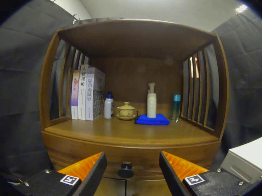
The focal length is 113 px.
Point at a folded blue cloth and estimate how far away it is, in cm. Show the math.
Location: (153, 119)
Endpoints: (137, 119), (168, 119)
Size in pixels = 168 - 137 = 31 px
Physical size ≈ 12.9 cm
Distance = focal length * physical size / size in pixels = 113 * 12.9 / 31 = 47.0 cm
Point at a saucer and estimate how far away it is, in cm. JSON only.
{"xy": [126, 118], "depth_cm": 48.6}
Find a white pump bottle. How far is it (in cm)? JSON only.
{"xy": [151, 102], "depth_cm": 51.1}
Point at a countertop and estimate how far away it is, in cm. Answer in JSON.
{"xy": [129, 132], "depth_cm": 34.0}
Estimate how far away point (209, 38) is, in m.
0.246
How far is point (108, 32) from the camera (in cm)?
30.0
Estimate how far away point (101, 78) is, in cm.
51.7
